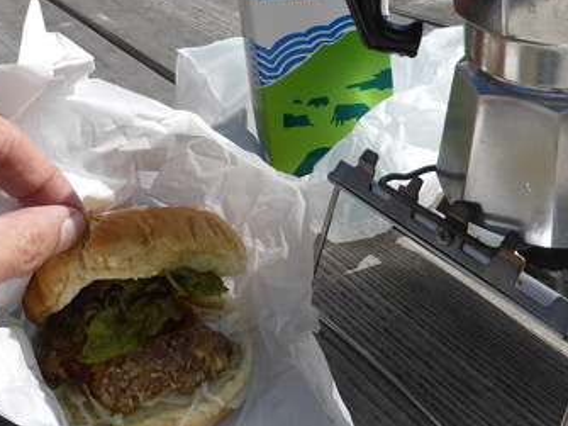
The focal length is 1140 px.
* **camera-to-hamburger distance:** 534 millimeters
* **the crumpled white paper at pixel (x=375, y=129) depth:** 606 millimeters
* **the hamburger at pixel (x=143, y=323) to the bottom bun at pixel (x=168, y=408) dist:** 53 millimeters
* **nearest pick (point (x=538, y=114), point (x=417, y=265)):** Point (x=538, y=114)
* **the top bun at pixel (x=134, y=253) depth from viewpoint:** 512 millimeters
* **depth to the bottom bun at pixel (x=168, y=408):** 492 millimeters
* **camera-to-point (x=389, y=357) distance:** 493 millimeters
